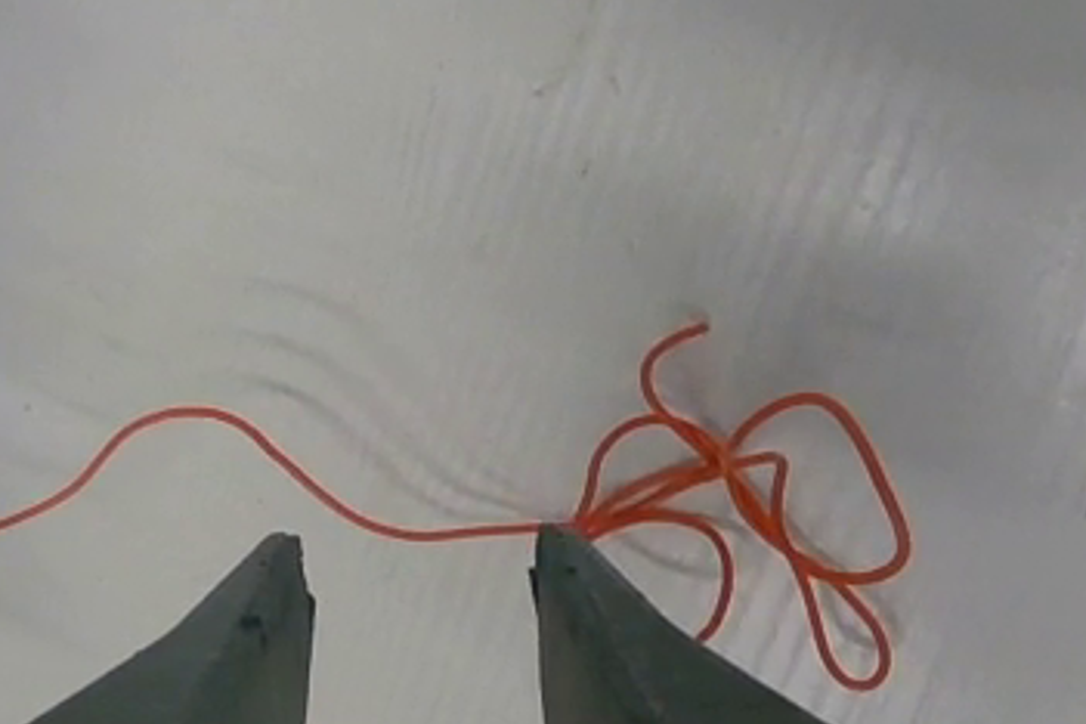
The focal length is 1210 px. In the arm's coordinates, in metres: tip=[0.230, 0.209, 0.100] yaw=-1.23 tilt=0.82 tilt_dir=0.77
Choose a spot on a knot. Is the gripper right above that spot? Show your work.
Knot: pixel (753, 478)
Going straight down, the gripper lands at: (624, 433)
Gap right in the image ≈ 0.024 m
Gap up in the image ≈ -0.006 m
Image right, in the arm's axes = (cos(yaw), sin(yaw)) = (cos(-1.23), sin(-1.23)) = (0.334, -0.942)
Image up, in the arm's axes = (-sin(yaw), cos(yaw)) = (0.942, 0.334)
Move = gap right · image right + gap up · image up = 0.024 · (0.334, -0.942) + (-0.006) · (0.942, 0.334) = (0.002, -0.025) m
New position = tip + move = (0.230, 0.209) + (0.002, -0.025) = (0.232, 0.184) m
Length of the move = √(0.002² + (-0.025)²) = 0.025 m
Lined up (within 0.02 m)? 0.025 ≥ 0.02, so no
